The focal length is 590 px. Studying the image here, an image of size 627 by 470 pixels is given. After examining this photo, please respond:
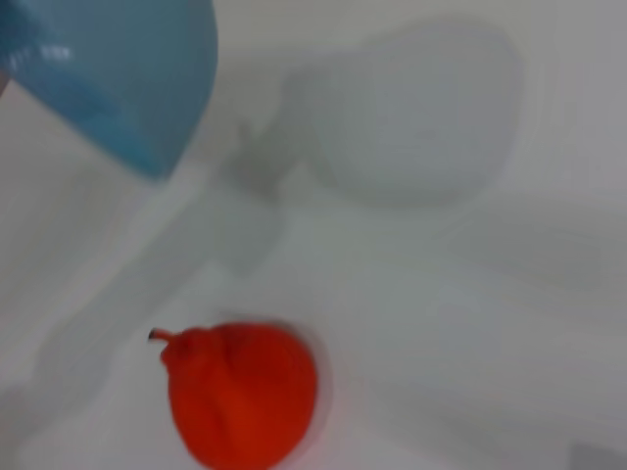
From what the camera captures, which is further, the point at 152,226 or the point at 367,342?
the point at 152,226

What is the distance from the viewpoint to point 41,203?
0.573 metres

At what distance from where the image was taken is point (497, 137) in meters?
0.330

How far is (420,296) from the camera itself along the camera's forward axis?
1.030 ft

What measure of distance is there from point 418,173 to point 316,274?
0.085 m

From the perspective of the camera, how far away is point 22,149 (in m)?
0.641

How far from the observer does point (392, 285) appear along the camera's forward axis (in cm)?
32.6

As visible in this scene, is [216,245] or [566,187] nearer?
[566,187]

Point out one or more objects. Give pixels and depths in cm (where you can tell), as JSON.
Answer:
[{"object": "counter", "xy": [470, 295], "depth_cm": 29.9}, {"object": "raised bowl", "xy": [126, 78]}]

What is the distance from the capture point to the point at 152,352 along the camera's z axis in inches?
16.06

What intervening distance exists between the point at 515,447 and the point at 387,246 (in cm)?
12.6

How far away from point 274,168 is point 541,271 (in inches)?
7.90

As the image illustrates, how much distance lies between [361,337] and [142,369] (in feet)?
0.556

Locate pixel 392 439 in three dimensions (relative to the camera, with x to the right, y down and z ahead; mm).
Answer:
(35, 99, 291)

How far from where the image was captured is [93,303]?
18.45 inches

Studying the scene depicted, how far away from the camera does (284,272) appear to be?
0.372m

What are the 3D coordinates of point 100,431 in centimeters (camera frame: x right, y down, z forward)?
(-14.9, 13.2, 40.6)
